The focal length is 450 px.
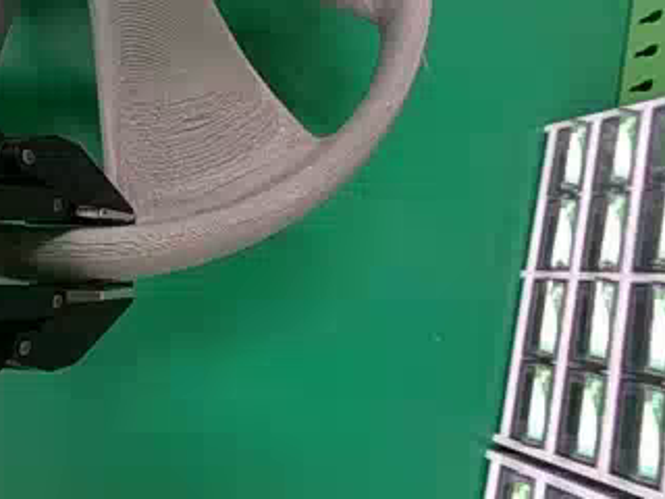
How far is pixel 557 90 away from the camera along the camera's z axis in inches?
20.04

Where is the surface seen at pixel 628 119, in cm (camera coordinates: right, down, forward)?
(27.0, -11.9, 41.9)

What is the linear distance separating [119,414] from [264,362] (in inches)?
3.82

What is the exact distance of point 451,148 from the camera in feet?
1.36

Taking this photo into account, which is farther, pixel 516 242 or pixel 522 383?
pixel 516 242

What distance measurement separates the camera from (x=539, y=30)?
19.51 inches

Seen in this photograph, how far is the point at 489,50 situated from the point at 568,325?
0.893ft

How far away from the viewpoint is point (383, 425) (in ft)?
1.19

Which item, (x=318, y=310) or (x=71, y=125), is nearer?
(x=71, y=125)

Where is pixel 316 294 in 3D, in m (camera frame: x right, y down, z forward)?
(-0.012, 0.033, 0.335)

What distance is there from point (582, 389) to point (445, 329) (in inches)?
4.73

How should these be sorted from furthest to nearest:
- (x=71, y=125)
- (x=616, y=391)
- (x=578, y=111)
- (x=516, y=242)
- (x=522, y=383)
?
(x=578, y=111), (x=516, y=242), (x=522, y=383), (x=616, y=391), (x=71, y=125)

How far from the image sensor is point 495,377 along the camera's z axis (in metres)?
0.43

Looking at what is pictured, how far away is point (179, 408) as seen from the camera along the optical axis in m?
0.28

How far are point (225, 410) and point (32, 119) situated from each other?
0.688 feet

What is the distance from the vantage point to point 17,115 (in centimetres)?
23.6

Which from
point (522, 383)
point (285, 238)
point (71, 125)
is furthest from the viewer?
point (522, 383)

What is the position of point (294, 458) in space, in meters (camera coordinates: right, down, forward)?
(-0.028, 0.151, 0.320)

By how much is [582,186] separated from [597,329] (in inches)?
5.40

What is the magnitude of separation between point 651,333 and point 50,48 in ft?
1.50

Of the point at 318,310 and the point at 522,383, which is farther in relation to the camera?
the point at 522,383

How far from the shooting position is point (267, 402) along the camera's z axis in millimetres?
311

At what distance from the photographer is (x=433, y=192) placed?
1.314 feet
